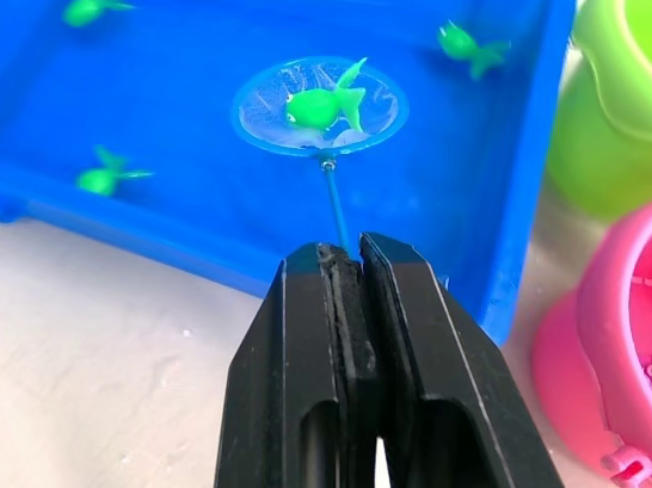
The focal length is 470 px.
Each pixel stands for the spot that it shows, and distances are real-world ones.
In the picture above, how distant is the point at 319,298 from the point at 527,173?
0.144 metres

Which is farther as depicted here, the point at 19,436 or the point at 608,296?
the point at 19,436

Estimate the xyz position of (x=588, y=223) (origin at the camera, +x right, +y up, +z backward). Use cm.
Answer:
(13.6, 1.1, -24.5)

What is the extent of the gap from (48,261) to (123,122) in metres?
0.084

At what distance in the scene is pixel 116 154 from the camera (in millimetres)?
244

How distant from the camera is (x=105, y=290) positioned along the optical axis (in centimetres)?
23.1

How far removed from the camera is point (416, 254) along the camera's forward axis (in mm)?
76

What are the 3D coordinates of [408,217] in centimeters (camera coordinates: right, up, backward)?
(4.1, 1.3, -23.4)

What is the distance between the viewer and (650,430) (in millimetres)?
134

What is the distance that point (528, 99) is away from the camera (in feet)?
0.657

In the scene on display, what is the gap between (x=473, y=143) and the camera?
0.253m

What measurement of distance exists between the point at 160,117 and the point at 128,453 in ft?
0.551

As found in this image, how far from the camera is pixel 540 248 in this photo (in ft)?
0.781

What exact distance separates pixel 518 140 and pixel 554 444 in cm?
13.3

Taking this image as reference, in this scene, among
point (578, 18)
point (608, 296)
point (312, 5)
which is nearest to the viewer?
point (608, 296)

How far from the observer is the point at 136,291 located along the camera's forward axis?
23.1 centimetres

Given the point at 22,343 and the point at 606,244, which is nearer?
the point at 606,244

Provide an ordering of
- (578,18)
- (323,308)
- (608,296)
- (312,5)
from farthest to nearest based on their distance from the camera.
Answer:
(312,5)
(578,18)
(608,296)
(323,308)

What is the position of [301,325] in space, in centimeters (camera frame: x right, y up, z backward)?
(-0.3, -1.1, -6.3)

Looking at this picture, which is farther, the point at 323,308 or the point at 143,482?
the point at 143,482

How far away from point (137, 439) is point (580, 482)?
0.192 metres

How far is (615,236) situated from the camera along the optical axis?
0.499 ft

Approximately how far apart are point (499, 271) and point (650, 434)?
62mm
